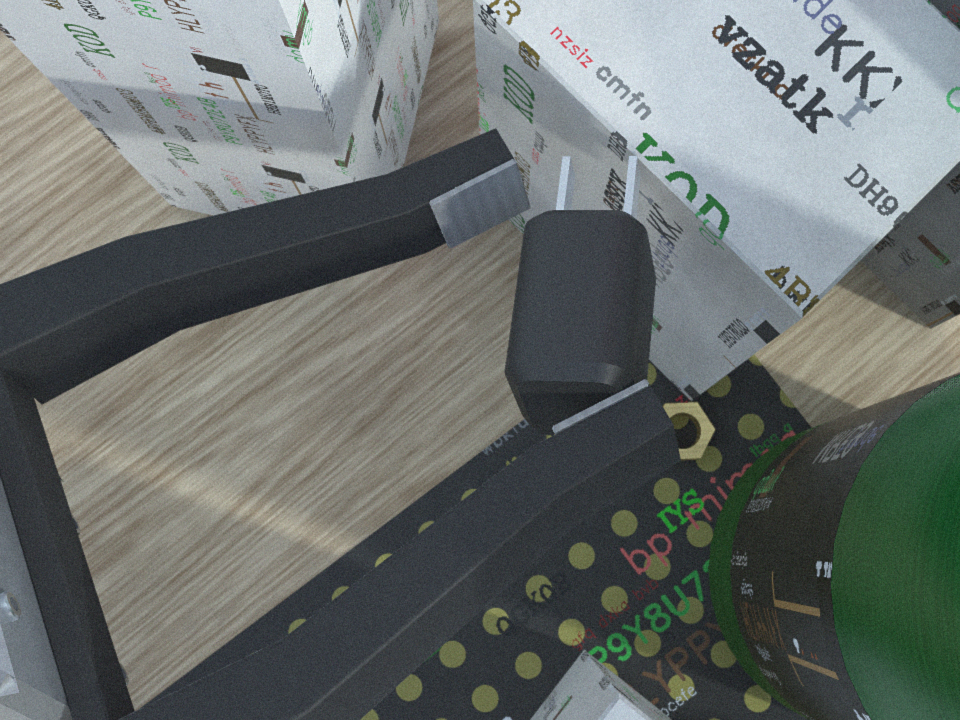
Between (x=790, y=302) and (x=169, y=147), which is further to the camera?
(x=169, y=147)

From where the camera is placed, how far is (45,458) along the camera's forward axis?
27.2cm

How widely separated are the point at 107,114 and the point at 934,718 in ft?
0.737

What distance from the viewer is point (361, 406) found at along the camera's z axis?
16.66 inches

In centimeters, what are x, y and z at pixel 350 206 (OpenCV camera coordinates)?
(-2.4, -2.9, 27.1)

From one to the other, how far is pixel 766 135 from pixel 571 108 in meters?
0.038

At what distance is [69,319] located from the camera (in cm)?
27.1

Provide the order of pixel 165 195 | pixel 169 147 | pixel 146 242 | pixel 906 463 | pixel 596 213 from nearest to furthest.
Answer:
pixel 906 463, pixel 596 213, pixel 146 242, pixel 169 147, pixel 165 195

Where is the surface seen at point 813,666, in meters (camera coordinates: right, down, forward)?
(0.067, 0.062, 0.290)

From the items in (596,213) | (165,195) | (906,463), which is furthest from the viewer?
(165,195)

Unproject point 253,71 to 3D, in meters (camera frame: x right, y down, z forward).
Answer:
(-0.043, -0.054, 0.271)

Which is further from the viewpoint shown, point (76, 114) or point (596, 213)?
point (76, 114)

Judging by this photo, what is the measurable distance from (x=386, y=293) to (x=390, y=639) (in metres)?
0.208

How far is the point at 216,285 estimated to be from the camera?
0.276m

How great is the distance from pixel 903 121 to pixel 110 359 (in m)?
0.160

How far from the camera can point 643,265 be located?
9.91 inches

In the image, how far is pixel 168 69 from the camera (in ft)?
0.930

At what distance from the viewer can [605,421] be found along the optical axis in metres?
0.240

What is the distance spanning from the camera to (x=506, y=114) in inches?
12.86

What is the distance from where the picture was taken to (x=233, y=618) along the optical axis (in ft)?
1.364

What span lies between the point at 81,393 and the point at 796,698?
0.222 meters

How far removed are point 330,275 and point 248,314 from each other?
5.95 inches

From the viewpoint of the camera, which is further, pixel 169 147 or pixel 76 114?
pixel 76 114
